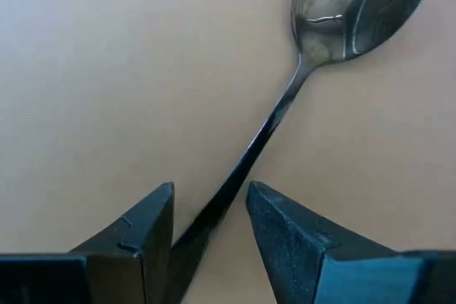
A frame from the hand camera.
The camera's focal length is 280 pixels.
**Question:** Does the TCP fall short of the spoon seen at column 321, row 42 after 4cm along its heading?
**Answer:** no

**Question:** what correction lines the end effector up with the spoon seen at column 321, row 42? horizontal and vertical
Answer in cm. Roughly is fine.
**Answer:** right by 4cm / up by 6cm

